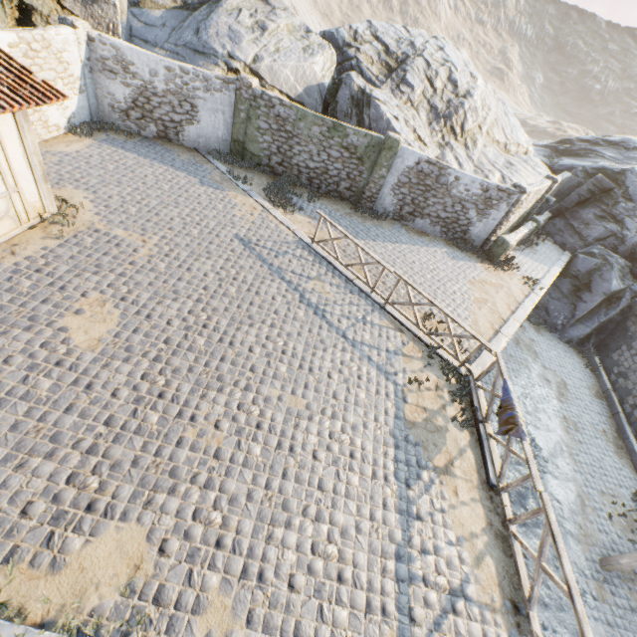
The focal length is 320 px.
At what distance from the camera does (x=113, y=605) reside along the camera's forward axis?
418cm

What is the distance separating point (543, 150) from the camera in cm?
2766

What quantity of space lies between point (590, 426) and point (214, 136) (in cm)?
2109

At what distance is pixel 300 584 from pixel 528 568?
27.3ft

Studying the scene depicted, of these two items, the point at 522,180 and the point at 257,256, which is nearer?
the point at 257,256

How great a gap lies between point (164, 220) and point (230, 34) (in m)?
9.86

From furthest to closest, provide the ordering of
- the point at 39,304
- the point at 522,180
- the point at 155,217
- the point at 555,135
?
the point at 555,135
the point at 522,180
the point at 155,217
the point at 39,304

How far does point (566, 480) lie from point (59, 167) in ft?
68.3

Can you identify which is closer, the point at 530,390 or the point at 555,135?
the point at 530,390

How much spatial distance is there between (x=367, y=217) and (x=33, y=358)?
1270cm

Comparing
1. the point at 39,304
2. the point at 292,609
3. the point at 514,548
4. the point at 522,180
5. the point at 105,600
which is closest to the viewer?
the point at 105,600

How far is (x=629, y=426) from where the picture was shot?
1434cm

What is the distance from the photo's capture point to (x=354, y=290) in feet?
34.4

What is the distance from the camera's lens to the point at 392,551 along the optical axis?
5547mm

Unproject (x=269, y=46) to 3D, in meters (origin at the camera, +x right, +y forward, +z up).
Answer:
(-2.18, 14.08, 12.03)

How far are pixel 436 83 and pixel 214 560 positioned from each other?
24439mm

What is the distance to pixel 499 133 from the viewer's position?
74.4 ft

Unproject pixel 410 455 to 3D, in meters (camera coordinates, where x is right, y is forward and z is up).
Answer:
(2.00, 6.93, -2.98)

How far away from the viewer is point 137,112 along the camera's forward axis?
13172mm

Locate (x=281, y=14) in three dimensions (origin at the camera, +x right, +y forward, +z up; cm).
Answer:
(-179, 1530, 1460)

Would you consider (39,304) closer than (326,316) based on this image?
Yes

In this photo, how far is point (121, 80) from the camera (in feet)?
40.6

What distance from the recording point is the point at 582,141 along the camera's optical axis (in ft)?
86.8
